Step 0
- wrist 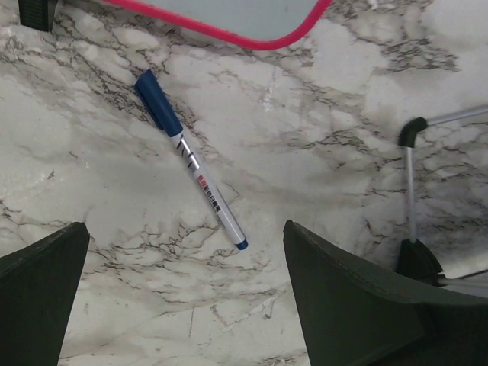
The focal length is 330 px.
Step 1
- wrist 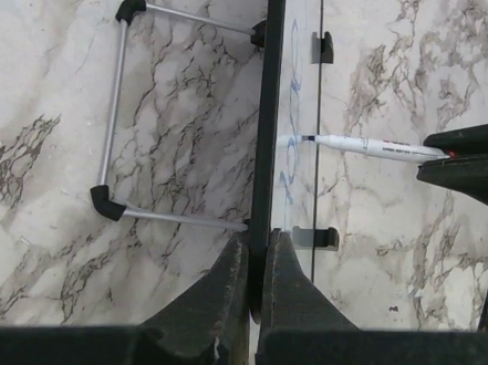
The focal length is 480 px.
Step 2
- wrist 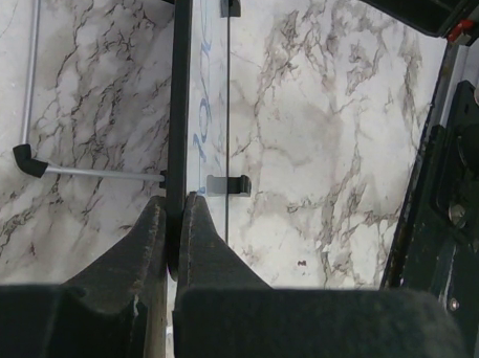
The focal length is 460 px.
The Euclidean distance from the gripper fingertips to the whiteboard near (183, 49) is 5.0 centimetres.
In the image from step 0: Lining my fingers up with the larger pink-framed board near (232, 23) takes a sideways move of 2.4 centimetres to the right.
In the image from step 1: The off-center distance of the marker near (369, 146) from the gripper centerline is 5.5 centimetres to the right.
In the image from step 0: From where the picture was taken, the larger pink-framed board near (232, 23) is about 16.1 centimetres away.
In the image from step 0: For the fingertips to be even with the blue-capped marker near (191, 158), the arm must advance 7.1 centimetres.
